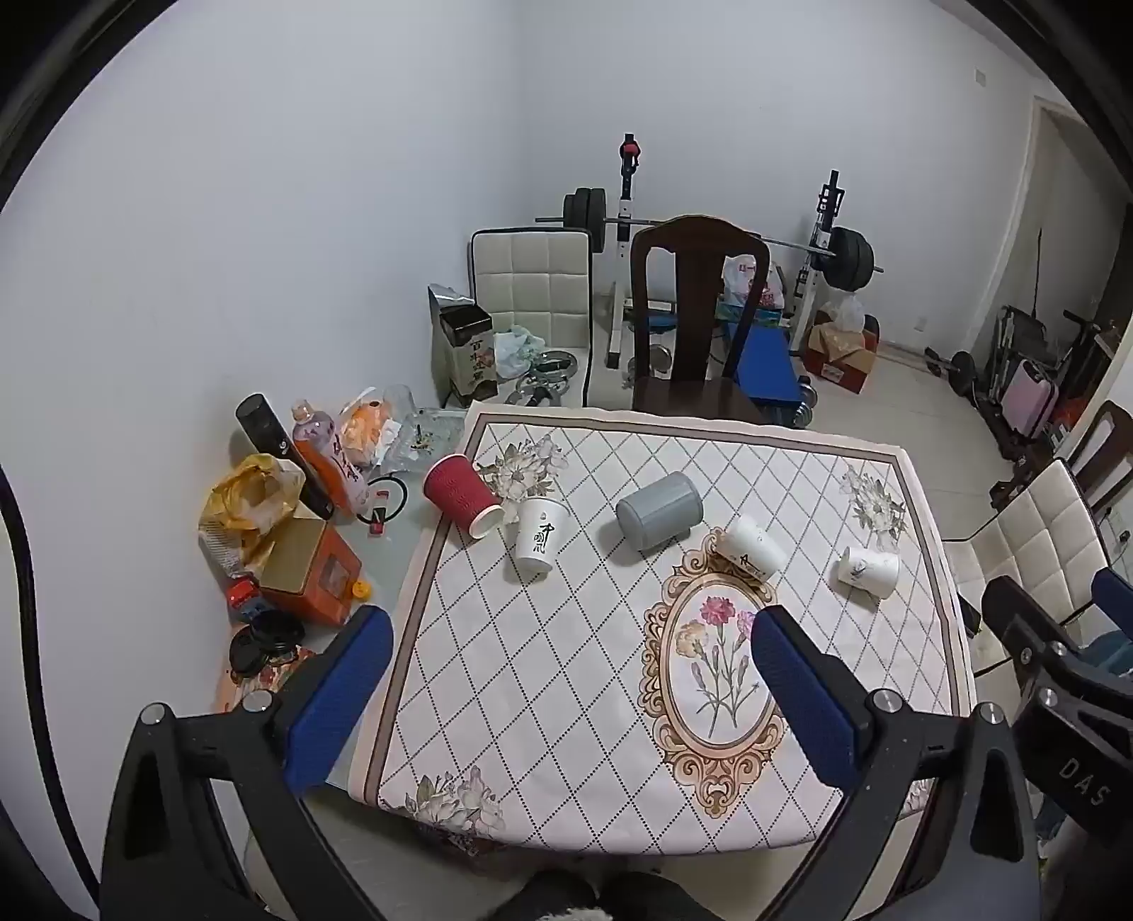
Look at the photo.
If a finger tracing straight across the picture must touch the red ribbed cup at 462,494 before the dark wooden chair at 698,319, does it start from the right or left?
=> left
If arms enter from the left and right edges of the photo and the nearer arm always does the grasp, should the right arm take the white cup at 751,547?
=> yes
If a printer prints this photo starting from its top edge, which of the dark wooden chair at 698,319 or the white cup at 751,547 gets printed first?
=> the dark wooden chair
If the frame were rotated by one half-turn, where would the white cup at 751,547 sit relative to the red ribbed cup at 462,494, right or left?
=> left
